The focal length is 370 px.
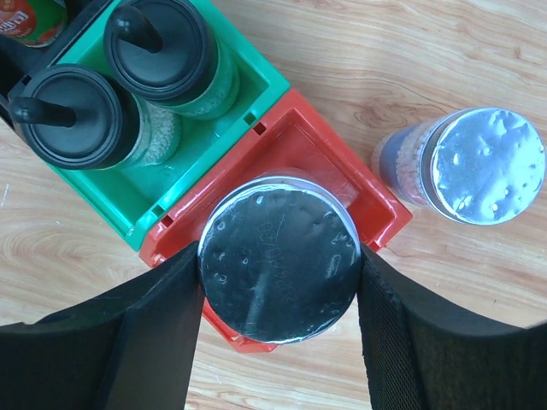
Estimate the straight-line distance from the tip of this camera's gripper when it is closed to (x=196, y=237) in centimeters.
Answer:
20.5

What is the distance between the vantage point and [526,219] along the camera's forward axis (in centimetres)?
31.4

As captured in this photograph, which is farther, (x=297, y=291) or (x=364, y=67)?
(x=364, y=67)

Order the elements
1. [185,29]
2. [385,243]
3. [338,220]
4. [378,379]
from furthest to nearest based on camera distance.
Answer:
[385,243]
[185,29]
[338,220]
[378,379]

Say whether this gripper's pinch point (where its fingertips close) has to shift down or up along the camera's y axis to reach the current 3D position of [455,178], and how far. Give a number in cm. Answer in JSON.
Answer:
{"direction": "up", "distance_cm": 3.1}

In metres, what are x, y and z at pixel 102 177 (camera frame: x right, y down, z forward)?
(-0.140, -0.023, 0.307)

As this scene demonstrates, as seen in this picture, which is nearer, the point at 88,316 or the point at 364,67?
the point at 88,316

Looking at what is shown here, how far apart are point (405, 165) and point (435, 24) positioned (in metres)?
0.169

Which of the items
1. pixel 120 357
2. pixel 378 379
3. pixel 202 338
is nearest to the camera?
pixel 120 357

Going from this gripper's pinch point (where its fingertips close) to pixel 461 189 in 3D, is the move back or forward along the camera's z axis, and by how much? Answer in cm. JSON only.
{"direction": "forward", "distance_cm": 2.1}

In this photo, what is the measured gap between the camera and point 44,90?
0.717 ft

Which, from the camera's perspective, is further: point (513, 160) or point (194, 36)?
point (194, 36)

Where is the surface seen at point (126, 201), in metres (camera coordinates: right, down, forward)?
(-0.120, -0.003, 0.309)

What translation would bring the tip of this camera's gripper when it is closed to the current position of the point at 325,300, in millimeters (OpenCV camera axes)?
(15, 14, -24)

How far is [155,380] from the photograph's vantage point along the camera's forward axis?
9.5 cm

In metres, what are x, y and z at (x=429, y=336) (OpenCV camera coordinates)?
(0.026, 0.022, 0.060)

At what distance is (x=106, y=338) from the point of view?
7.2 centimetres

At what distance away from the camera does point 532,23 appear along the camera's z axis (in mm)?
295

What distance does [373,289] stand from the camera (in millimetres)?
105

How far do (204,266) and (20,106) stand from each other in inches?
5.16

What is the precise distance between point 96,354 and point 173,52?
0.601ft

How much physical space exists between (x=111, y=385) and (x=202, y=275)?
0.054 metres

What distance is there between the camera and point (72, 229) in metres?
0.346

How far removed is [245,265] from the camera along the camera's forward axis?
125 mm

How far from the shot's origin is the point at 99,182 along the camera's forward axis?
0.986ft

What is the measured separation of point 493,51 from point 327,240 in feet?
0.935

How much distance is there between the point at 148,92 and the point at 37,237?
22.0 cm
